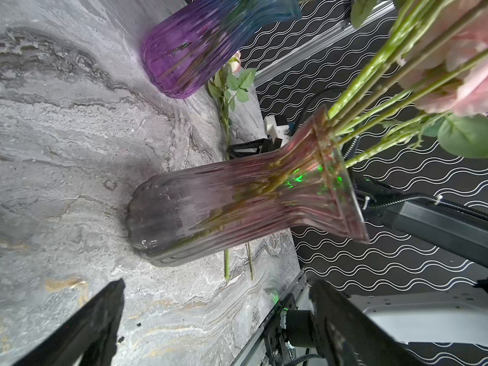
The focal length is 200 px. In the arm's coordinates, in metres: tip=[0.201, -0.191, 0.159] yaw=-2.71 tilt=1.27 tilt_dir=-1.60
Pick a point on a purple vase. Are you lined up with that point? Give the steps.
Purple vase: pixel (194, 47)
Where the gripper would land if lowered vertically: (72, 297)
Error right in the image ≈ 0.023 m
Error up in the image ≈ 0.293 m
Image right, in the arm's axes = (cos(yaw), sin(yaw)) = (cos(-2.71), sin(-2.71)) = (-0.908, -0.418)
Image up, in the arm's axes = (-sin(yaw), cos(yaw)) = (0.418, -0.908)
Move = error right · image right + error up · image up = 0.023 · (-0.908, -0.418) + 0.293 · (0.418, -0.908) = (0.102, -0.276) m
Goal = tip + move = (0.201, -0.191) + (0.102, -0.276) = (0.303, -0.467) m
Length of the move = √(0.102² + (-0.276)²) = 0.294 m
Lined up (within 0.02 m)? 0.294 ≥ 0.02, so no
